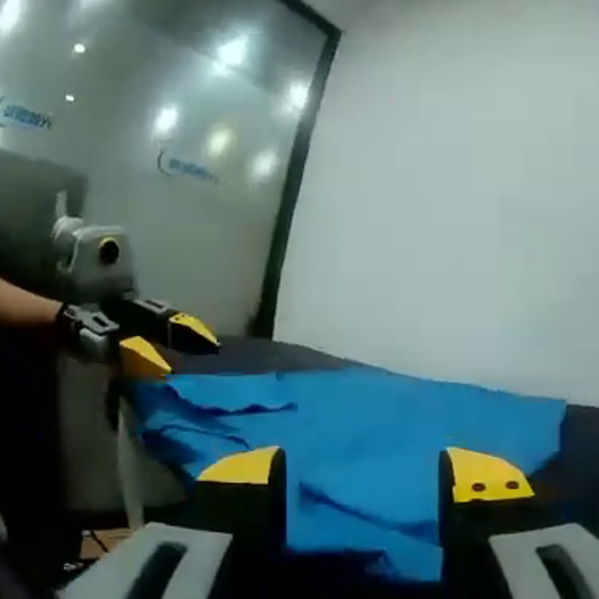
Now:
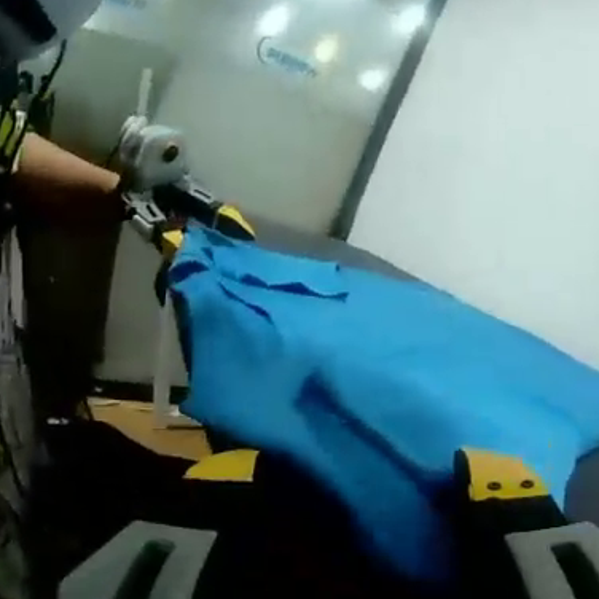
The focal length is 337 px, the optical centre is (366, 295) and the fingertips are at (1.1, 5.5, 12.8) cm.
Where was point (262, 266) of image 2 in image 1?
[219, 394]
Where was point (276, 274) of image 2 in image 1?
[233, 400]
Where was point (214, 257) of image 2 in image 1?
[171, 391]
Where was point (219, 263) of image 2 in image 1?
[184, 396]
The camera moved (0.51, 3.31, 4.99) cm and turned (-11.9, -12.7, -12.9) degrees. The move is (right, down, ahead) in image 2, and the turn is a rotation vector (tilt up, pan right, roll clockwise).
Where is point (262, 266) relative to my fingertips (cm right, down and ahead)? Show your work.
Match in image 1: (219, 394)
Lens distortion: too large to triangulate
Estimated depth: about 34.3 cm
Right of the camera: about -11.1 cm
Down from the camera: about -3.1 cm
From the fingertips = (right, down, depth) - fingertips = (-11.1, -3.1, 34.3) - (1.1, 5.5, 12.8) = (-12.2, -8.6, 21.5) cm
Between the fingers? no
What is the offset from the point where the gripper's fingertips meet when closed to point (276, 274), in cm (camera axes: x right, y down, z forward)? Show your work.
Match in image 1: (233, 400)
Lens distortion: too large to triangulate
Estimated depth: about 34.4 cm
Right of the camera: about -9.5 cm
Down from the camera: about -2.2 cm
From the fingertips = (right, down, depth) - fingertips = (-9.5, -2.2, 34.4) - (1.1, 5.5, 12.8) = (-10.6, -7.7, 21.6) cm
Between the fingers? no
